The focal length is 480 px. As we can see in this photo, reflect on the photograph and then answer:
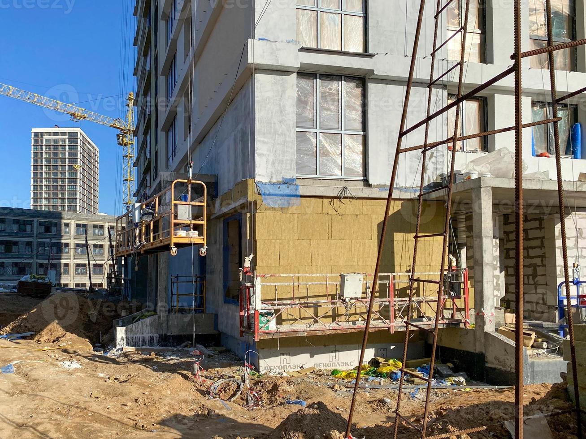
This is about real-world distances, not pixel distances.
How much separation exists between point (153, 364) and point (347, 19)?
1111cm

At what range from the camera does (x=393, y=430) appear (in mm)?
6523

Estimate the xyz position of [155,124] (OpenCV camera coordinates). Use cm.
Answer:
(-955, -660, 3334)

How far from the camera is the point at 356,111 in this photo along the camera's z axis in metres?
13.8

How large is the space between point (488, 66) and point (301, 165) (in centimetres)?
663

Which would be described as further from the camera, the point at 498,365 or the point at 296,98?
the point at 296,98

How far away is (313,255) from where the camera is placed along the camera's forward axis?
1270 centimetres

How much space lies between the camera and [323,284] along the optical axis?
42.1 ft

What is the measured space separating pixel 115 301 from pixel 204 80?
2150 cm

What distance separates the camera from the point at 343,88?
1364 centimetres

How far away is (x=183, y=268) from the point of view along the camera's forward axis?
22.6 meters

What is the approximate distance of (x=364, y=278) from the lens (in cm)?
1277

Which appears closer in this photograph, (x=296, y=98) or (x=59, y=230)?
(x=296, y=98)

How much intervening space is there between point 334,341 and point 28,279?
1224 inches

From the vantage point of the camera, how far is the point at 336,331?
11.4 m

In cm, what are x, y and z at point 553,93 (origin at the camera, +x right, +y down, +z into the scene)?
(300, -144, 550)

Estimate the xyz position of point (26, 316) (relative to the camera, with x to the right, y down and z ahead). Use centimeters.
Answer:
(-1135, 412, 2042)

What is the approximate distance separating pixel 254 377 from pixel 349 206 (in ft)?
16.6

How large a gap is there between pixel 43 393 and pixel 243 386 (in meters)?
4.02

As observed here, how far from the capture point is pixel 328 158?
1347 centimetres

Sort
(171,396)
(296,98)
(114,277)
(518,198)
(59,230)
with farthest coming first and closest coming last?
(59,230), (114,277), (296,98), (171,396), (518,198)

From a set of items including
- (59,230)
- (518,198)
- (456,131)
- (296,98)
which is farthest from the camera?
(59,230)

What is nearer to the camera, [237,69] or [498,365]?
[498,365]
